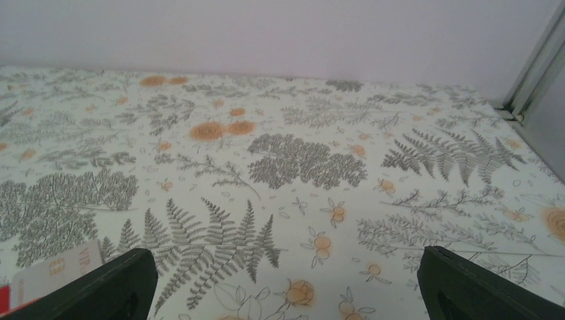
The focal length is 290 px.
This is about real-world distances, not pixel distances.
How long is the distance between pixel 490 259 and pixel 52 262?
0.329 metres

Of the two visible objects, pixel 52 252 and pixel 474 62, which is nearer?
pixel 52 252

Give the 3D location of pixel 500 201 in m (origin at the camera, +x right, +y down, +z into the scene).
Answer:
(0.200, 0.036, 0.260)

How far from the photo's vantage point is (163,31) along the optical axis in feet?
1.424

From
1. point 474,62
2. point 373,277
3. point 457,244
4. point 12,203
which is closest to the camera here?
point 373,277

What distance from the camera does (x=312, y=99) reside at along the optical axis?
0.407 metres

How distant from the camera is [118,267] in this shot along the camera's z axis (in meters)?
0.078

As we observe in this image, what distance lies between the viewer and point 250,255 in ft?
0.712

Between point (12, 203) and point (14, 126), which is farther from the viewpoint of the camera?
point (14, 126)

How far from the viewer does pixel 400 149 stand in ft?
1.045

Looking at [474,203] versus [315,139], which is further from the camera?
[315,139]

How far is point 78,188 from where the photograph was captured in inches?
10.64

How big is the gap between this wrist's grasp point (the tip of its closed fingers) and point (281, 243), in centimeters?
13.4

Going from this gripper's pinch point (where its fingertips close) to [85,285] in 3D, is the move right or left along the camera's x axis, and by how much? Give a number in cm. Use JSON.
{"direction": "left", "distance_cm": 4.9}

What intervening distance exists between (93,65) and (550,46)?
2.254 ft

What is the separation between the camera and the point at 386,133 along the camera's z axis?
343mm

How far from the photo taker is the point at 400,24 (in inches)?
15.48

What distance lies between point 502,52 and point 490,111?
95 millimetres

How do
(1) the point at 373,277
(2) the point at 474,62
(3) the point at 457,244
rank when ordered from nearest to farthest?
1. (1) the point at 373,277
2. (3) the point at 457,244
3. (2) the point at 474,62

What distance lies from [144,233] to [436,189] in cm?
26.4

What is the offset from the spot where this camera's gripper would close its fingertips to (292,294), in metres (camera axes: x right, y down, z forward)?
(0.004, 0.056, 0.100)

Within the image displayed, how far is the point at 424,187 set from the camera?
0.898 feet

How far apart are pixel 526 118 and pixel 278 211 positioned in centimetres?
39.5

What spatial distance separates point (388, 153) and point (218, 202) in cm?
18.9

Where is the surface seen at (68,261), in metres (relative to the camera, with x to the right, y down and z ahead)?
(-0.160, 0.073, 0.210)

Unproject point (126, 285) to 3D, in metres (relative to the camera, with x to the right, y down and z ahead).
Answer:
(-0.045, 0.035, 0.080)

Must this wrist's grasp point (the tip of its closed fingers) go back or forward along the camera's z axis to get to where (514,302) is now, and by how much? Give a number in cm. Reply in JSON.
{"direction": "back", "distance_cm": 3.7}
